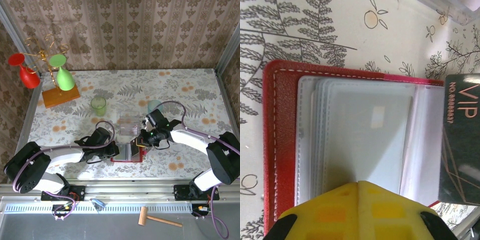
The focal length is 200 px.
How far forward of the tool tip is the credit card at pixel (x=478, y=140), along the tool axis in centimetres? Leave out the unit. 2.8
In order to align with the credit card at pixel (x=478, y=140), should the arm translate left or right? right
gripper has to go left to reach the card holder at pixel (x=280, y=150)? Reply YES or NO. YES
In the end effector's frame, where vertically is the credit card at pixel (x=478, y=140) compared with the gripper's line of pointing in centimetres? up by 1.2
